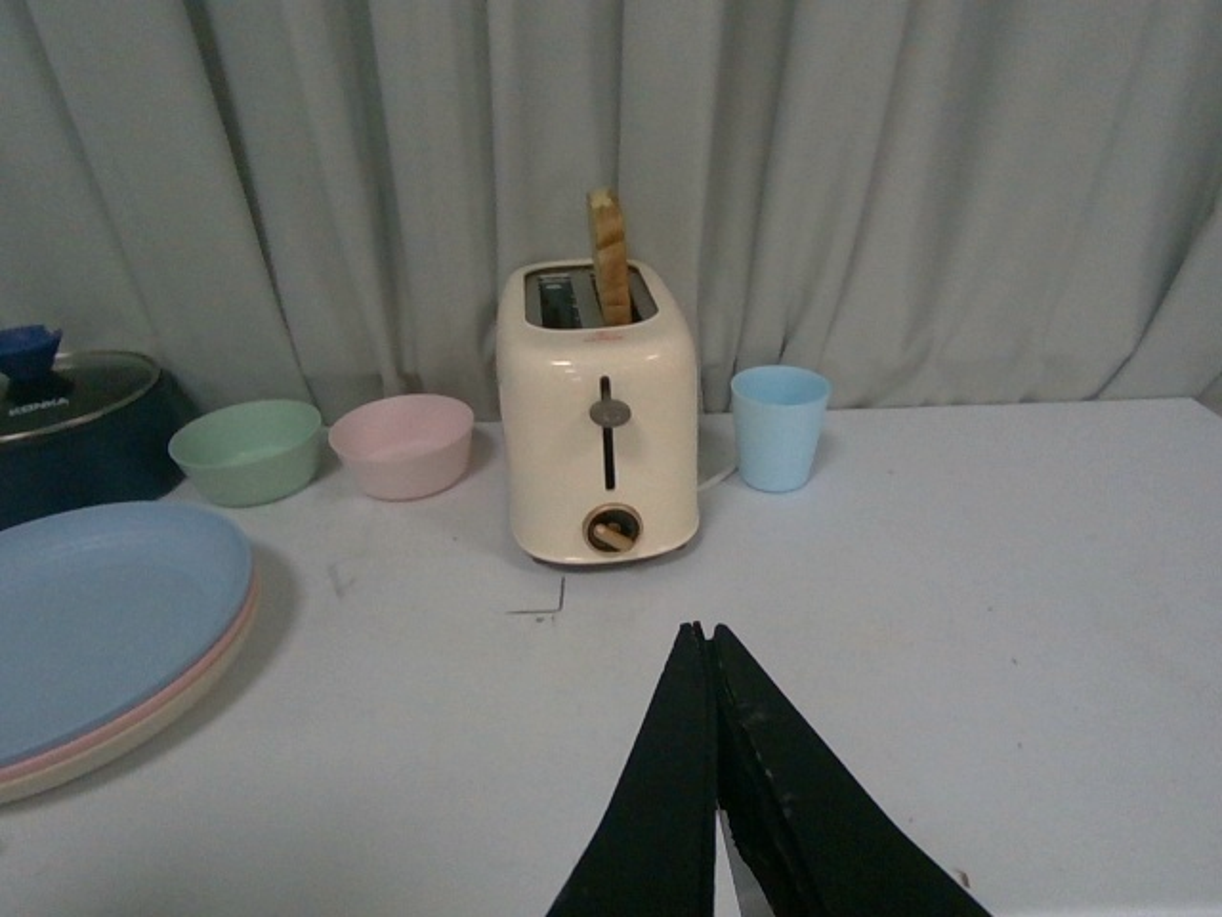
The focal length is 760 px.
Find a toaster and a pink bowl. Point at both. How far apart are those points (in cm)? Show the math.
Toaster: at (600, 400), depth ≈ 45.7 cm
Pink bowl: at (384, 440), depth ≈ 67.3 cm
Gap in the image plane ≈ 19.5 cm
Depth gap = 67.3 - 45.7 = 21.6 cm
Total distance = sqrt(gap in the image plane^2 + depth gap^2) = sqrt(19.5^2 + 21.6^2) = 29.1 cm
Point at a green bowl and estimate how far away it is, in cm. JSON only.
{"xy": [226, 447], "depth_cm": 66.0}
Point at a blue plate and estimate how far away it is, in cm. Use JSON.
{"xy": [121, 593], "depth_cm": 50.9}
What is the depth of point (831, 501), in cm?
60.2
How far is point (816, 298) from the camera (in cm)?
65.5
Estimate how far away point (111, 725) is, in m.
0.37
